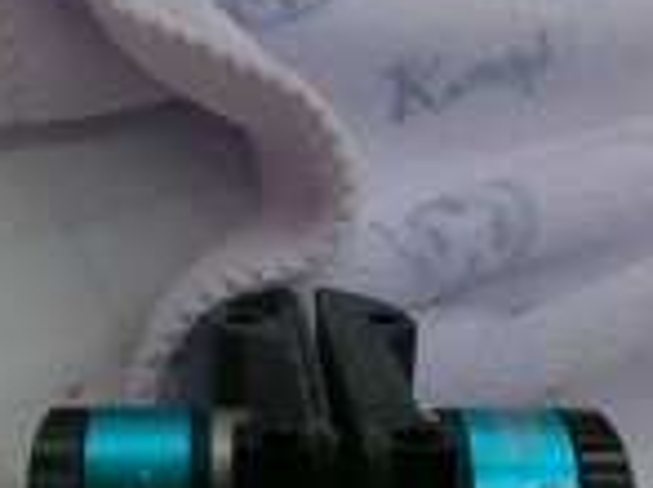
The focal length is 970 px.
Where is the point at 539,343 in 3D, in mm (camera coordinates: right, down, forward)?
(25, 12, 119)

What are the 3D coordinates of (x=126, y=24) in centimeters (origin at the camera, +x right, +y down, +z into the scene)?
(-2.1, -2.2, 9.9)

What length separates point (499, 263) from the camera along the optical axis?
0.409 ft

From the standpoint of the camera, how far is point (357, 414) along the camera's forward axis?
80 millimetres

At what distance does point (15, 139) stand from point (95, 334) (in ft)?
0.11

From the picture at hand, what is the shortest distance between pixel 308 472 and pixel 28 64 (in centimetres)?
6.6

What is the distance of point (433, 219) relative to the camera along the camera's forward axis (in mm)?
124

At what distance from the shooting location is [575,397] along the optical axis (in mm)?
120

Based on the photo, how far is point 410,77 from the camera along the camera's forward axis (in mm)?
139

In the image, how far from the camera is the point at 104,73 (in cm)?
13.0

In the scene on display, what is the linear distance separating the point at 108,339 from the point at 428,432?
0.05m

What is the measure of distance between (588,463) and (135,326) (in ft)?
0.19

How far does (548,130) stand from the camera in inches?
5.94

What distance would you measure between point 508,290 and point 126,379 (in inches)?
2.00

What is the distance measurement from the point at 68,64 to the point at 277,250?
3.7 centimetres

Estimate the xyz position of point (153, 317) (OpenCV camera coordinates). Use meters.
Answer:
(-0.020, 0.009, 0.110)

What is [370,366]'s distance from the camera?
87 millimetres

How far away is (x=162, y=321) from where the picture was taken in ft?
0.33
